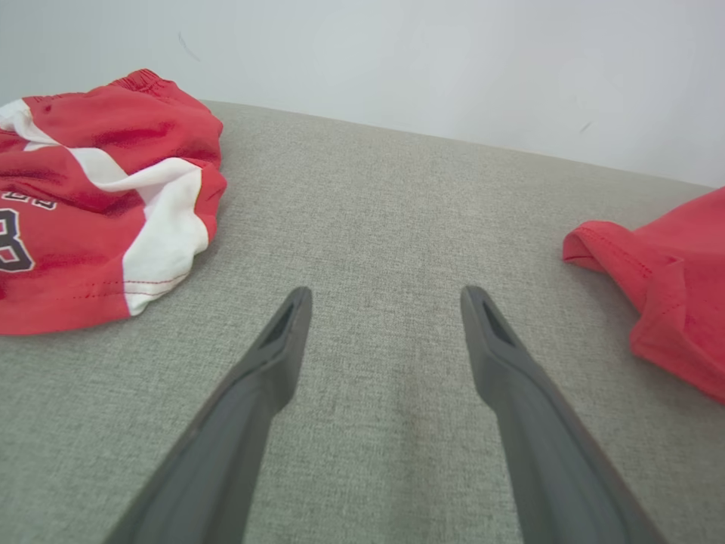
For this image, determine the depth of the shorts located at column 48, row 227. Give it in mm. -> 168 mm.
Which one is closer up, the surface at column 336, row 94 or the surface at column 533, row 391? -> The surface at column 533, row 391.
For the log: distance between the shorts located at column 48, row 227 and the surface at column 427, row 270? Give it in mm. -> 186 mm.
how far away is the surface at column 469, row 443 from the camera in this shot
Give it in mm. -> 139 mm.
Camera-to-surface at column 69, row 518 range? Give it in mm. -> 114 mm.
The surface at column 427, row 270 is how far from the camera? Give it in mm. -> 206 mm.
